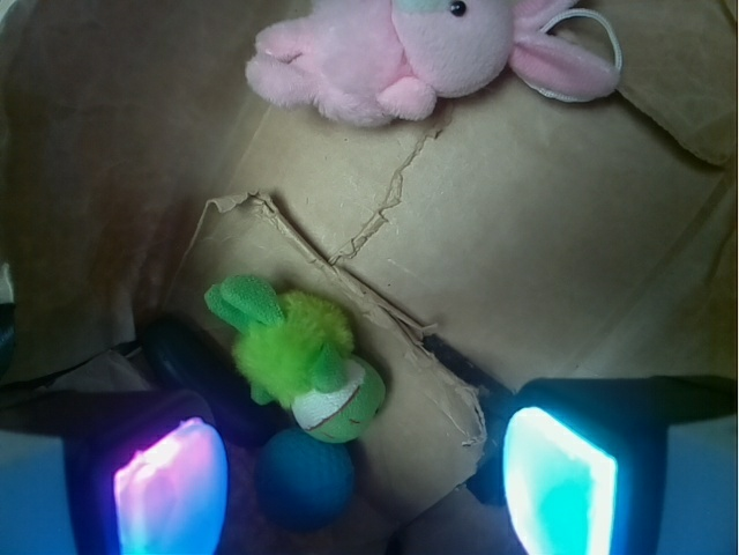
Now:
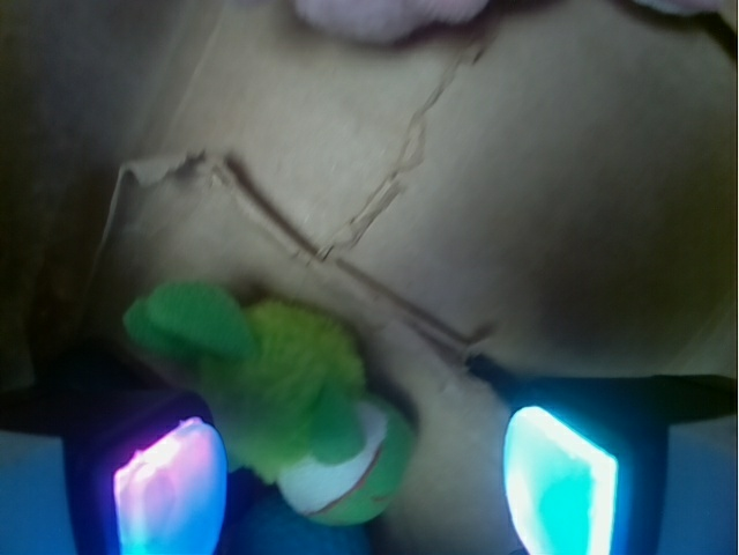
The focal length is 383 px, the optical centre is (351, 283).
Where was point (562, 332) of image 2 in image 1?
[494, 323]
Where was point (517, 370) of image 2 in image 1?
[463, 349]
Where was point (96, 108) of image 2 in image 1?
[188, 157]
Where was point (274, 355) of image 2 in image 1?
[294, 322]
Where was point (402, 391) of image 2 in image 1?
[382, 358]
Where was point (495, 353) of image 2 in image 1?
[447, 335]
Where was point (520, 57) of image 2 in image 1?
[466, 135]
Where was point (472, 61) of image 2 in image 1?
[435, 136]
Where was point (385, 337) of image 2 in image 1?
[371, 319]
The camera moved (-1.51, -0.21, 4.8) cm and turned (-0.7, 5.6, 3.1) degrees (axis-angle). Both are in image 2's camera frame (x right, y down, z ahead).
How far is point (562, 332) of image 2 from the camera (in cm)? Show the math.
Same point in image 1: (494, 323)
Lens distortion: small
Corrected for the turn = (494, 323) rotated by (0.7, -5.6, -3.1) degrees = (454, 311)
Disparity in x = 454 - 562 = -108 px
Pixels from centre = 454 - 351 = 103 px
Depth = (focal length × move right - pixels from centre × move ahead) / disparity = (383 × (-1.51) - 103 × 4.8) / (-108) = (-578.33 - 494.4) / (-108) = -1072.73 / (-108) = 9.9 cm
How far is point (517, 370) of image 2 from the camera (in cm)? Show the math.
Same point in image 1: (463, 349)
Lens distortion: small
Corrected for the turn = (463, 349) rotated by (0.7, -5.6, -3.1) degrees = (426, 338)
Disparity in x = 426 - 517 = -91 px
Pixels from centre = 426 - 351 = 75 px
Depth = (focal length × move right - pixels from centre × move ahead) / disparity = (383 × (-1.51) - 75 × 4.8) / (-91) = (-578.33 - 360) / (-91) = -938.33 / (-91) = 10.3 cm
